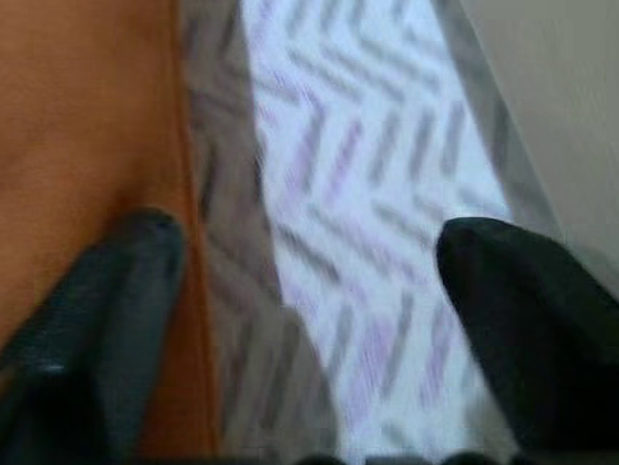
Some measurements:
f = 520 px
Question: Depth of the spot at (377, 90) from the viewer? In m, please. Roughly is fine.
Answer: 0.19 m.

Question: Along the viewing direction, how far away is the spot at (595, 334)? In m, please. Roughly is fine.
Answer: 0.07 m.

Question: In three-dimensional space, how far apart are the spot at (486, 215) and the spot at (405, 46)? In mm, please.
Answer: 73 mm.

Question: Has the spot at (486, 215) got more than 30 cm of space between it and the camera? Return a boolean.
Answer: False

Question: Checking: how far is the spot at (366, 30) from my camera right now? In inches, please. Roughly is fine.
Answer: 8 in.

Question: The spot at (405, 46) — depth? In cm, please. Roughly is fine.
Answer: 20 cm.

